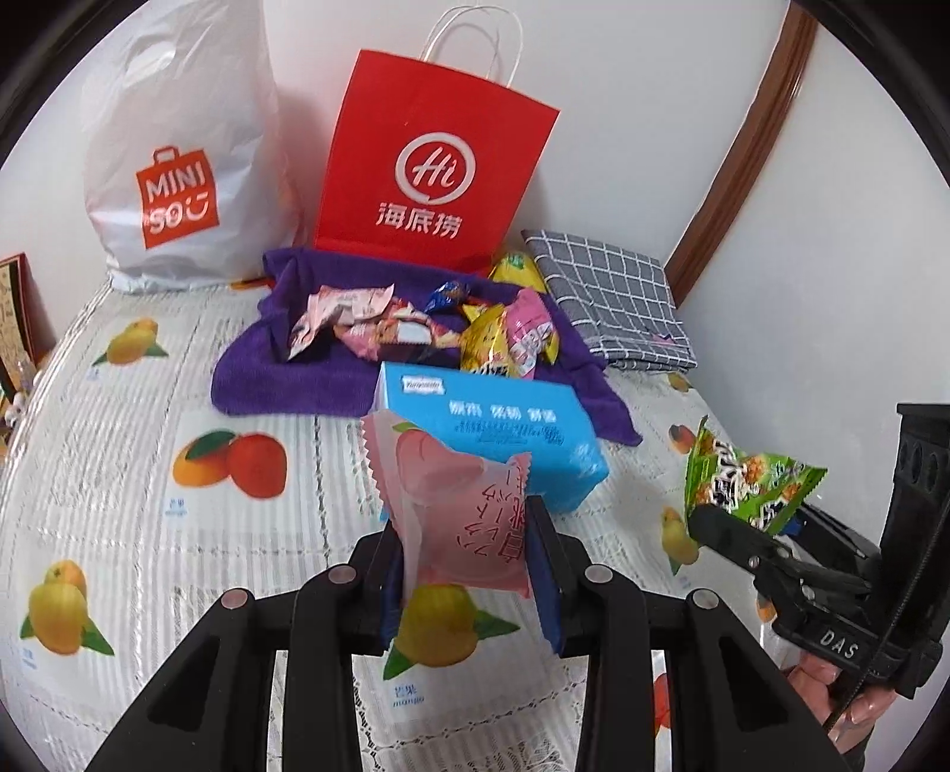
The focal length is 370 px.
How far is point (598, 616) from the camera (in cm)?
6.5
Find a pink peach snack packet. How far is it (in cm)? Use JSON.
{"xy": [456, 508], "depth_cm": 10.3}
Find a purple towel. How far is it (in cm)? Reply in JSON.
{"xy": [255, 379], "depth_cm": 22.0}
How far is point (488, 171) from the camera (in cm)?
33.9
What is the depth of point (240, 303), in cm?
30.7
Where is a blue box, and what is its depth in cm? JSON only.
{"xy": [490, 416], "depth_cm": 23.0}
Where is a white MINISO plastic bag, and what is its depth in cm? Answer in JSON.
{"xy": [189, 194], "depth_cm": 22.2}
